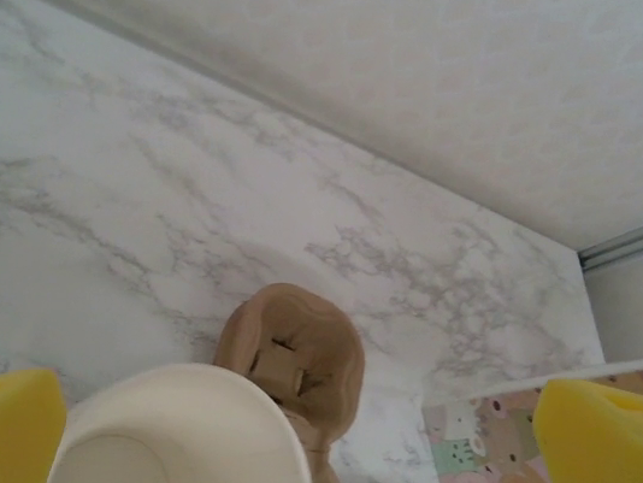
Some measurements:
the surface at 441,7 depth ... 46 cm.
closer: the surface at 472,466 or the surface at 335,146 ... The surface at 472,466.
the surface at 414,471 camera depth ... 45 cm.
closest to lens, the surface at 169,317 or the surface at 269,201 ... The surface at 169,317.
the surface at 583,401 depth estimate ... 8 cm.
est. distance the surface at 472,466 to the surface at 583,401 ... 41 cm.
